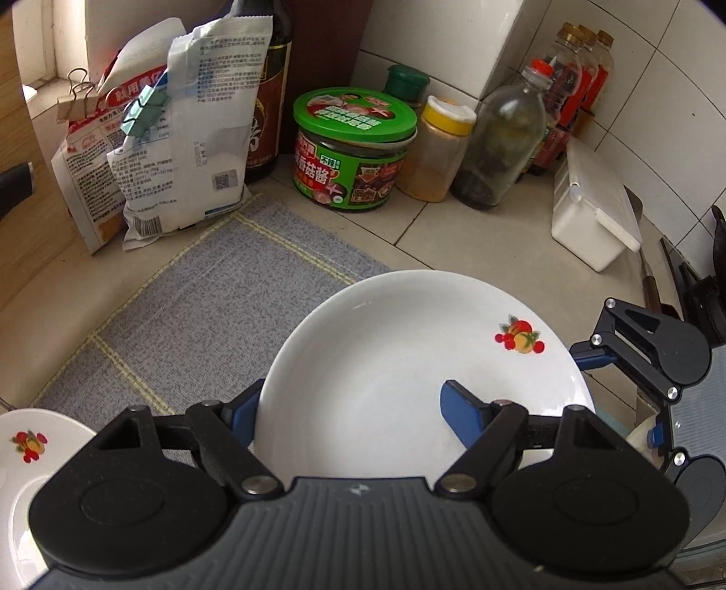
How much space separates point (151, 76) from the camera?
168mm

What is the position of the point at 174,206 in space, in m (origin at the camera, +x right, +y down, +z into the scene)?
(-0.131, -0.069, 0.207)

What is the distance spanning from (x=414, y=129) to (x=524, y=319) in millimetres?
169

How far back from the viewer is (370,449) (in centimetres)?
14.1

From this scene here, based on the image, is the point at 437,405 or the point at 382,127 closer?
the point at 437,405

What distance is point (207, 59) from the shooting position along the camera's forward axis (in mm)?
153

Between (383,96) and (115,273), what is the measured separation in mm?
271

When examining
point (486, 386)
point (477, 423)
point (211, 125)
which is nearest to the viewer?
point (477, 423)

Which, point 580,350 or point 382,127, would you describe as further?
point 382,127

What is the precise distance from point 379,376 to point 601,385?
234mm

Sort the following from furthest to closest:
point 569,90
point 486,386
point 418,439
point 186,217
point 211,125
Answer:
1. point 569,90
2. point 186,217
3. point 211,125
4. point 486,386
5. point 418,439

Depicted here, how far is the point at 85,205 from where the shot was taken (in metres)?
0.173

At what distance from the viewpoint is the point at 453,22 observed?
0.228m

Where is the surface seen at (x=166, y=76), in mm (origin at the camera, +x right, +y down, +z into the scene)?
(-115, -137, 143)

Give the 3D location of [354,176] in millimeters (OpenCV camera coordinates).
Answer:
(-4, -99, 250)

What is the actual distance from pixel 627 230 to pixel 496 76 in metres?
0.214

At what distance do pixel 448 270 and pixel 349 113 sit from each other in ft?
0.498

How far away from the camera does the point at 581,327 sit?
0.279 m

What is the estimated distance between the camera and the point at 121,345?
0.174 metres

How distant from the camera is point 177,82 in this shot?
0.499ft

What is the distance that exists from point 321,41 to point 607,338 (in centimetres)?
31.6

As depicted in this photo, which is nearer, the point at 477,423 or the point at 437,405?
the point at 477,423

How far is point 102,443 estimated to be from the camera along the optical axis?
0.066 meters
